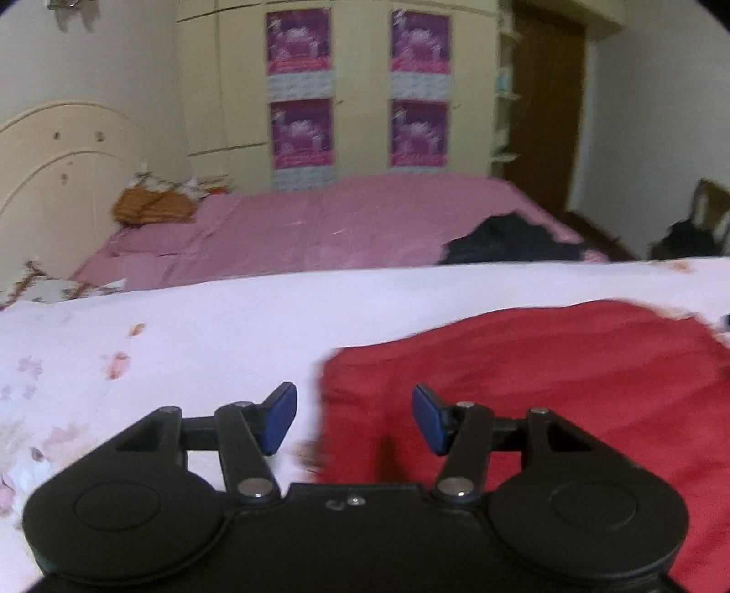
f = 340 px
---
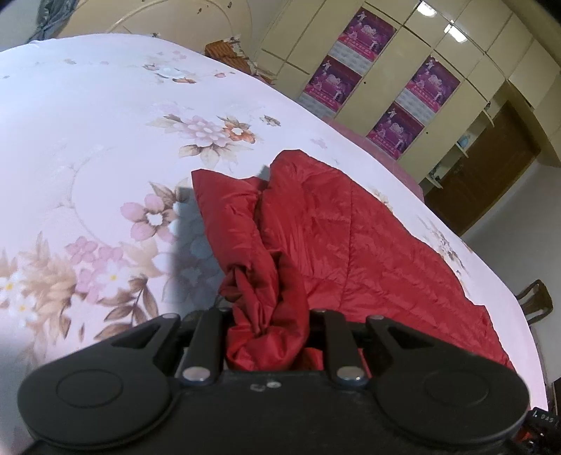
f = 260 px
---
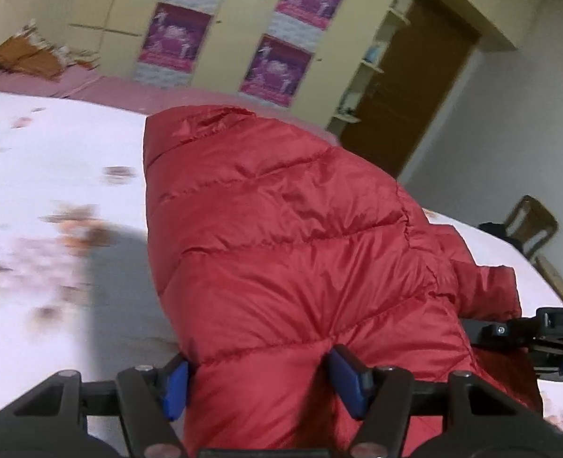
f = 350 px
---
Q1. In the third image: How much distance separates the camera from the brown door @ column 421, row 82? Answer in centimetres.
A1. 325.2

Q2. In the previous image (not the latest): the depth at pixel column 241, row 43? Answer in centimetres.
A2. 181.1

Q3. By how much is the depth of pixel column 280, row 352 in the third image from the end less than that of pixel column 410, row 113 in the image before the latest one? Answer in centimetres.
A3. 188.8

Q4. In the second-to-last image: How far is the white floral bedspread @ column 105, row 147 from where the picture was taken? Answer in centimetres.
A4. 22.1

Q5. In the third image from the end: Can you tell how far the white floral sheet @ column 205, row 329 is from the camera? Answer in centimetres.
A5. 30.7

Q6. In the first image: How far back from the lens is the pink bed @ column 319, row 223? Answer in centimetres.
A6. 134.7

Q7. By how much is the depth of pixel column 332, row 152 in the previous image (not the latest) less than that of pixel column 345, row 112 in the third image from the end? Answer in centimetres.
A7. 147.7

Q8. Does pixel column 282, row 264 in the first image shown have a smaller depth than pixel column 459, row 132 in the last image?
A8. yes

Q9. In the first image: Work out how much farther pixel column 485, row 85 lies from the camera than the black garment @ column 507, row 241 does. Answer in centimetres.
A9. 93.0

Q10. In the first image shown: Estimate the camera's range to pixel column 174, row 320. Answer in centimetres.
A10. 31.3

